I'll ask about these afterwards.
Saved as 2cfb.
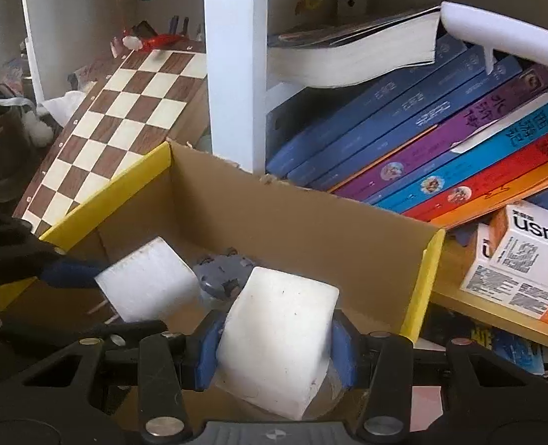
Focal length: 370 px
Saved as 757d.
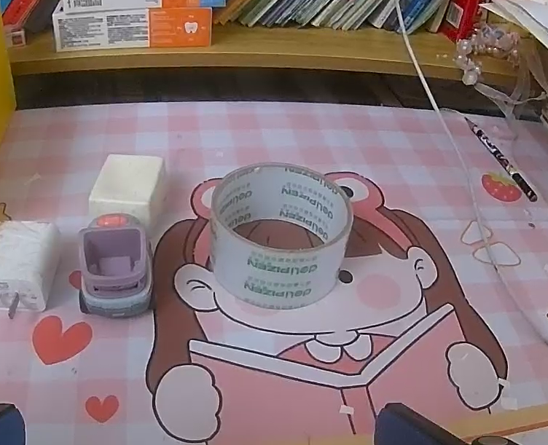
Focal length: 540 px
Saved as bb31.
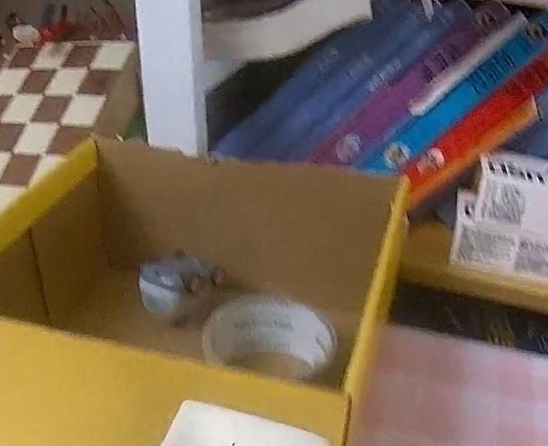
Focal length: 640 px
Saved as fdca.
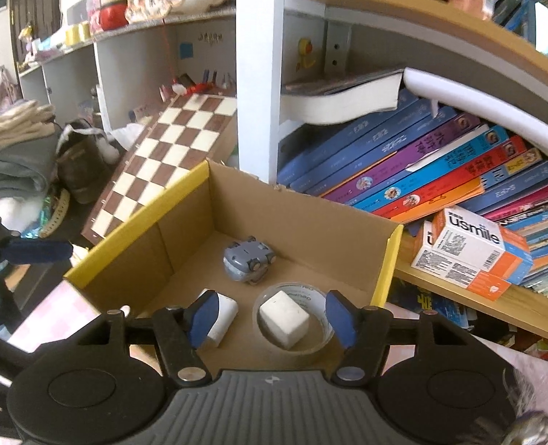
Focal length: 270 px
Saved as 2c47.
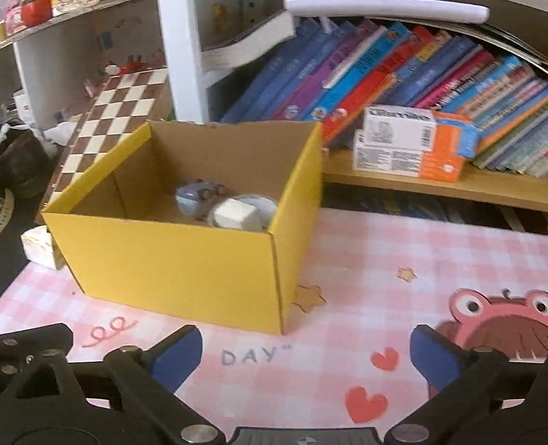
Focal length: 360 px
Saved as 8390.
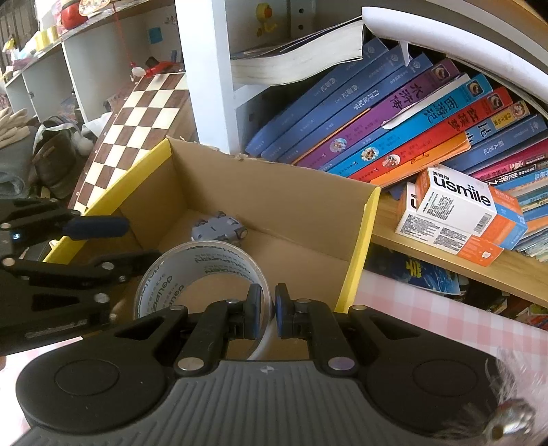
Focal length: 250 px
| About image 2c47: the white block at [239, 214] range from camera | 37.0 centimeters |
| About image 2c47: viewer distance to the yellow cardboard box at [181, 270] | 28.5 centimeters |
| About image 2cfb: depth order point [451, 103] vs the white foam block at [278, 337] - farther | point [451, 103] |
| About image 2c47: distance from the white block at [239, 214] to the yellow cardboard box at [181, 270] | 10.5 centimeters |
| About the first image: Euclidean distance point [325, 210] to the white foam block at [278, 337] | 15.7 centimeters |
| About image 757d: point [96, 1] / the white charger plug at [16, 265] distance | 27.1 centimeters |
